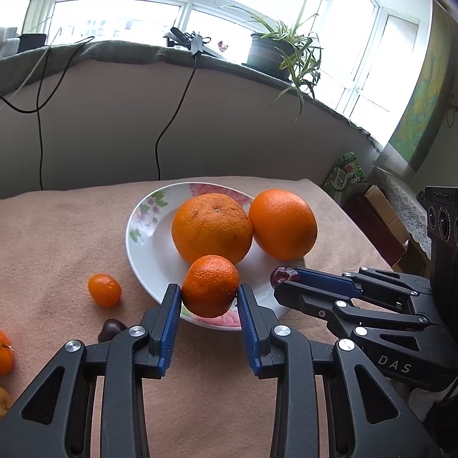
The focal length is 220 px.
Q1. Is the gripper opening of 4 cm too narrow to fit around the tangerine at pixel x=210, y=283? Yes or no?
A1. No.

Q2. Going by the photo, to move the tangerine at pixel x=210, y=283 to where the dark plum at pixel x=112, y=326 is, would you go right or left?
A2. left

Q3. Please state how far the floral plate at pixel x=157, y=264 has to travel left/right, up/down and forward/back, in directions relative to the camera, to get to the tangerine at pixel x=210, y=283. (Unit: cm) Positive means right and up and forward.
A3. 4.4, -0.1, -6.6

